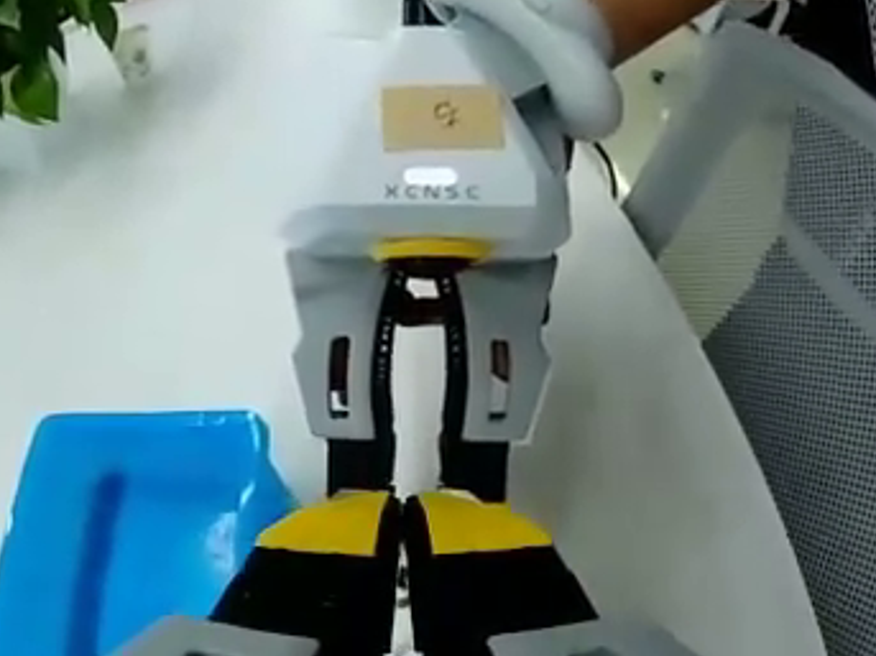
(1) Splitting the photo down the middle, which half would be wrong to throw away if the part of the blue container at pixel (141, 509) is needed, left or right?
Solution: left
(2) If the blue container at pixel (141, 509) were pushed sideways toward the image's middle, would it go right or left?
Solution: right
